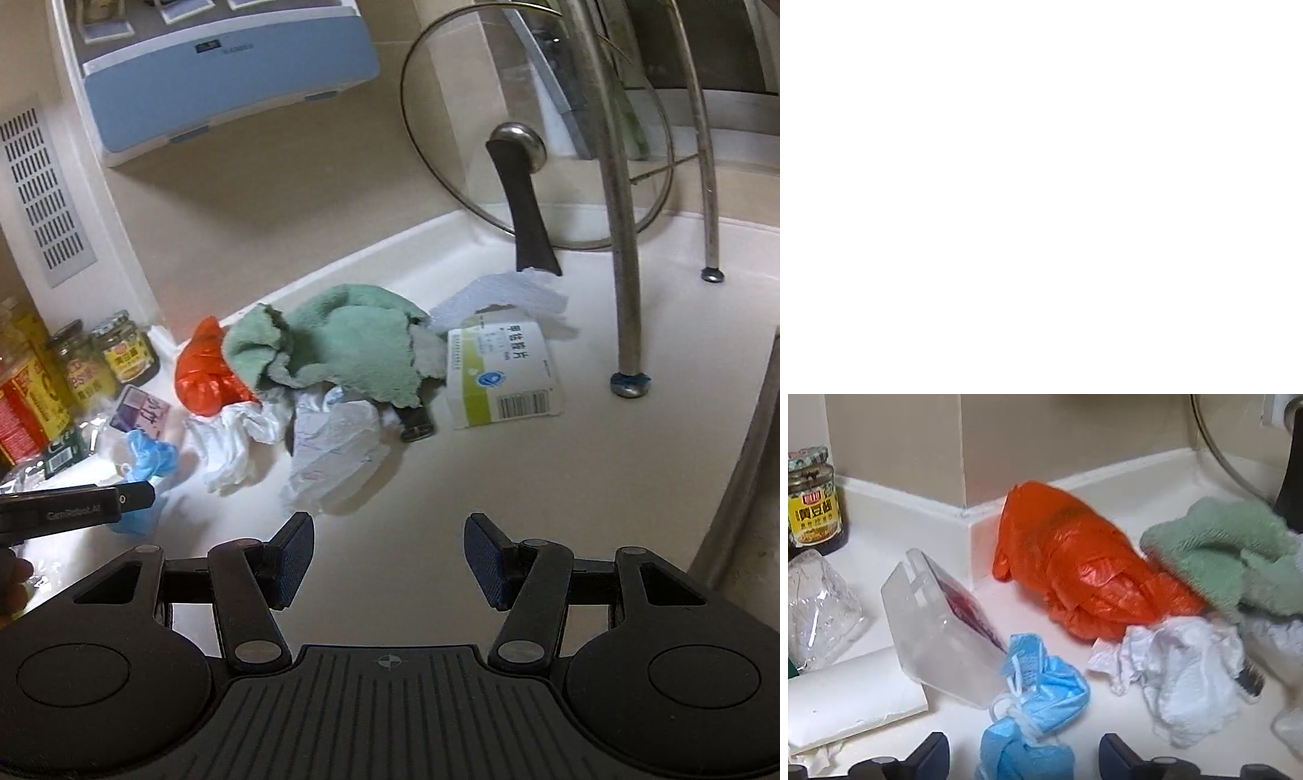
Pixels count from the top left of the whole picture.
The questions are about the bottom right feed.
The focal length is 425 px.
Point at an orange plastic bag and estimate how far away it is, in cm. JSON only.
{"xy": [1076, 563], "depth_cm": 21.7}
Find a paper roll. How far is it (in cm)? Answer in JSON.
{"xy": [827, 711], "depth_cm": 18.3}
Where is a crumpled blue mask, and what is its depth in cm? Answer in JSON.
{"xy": [1031, 728], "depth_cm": 16.9}
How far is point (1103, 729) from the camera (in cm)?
20.5
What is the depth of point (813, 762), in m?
0.18
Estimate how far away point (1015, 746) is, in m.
0.15
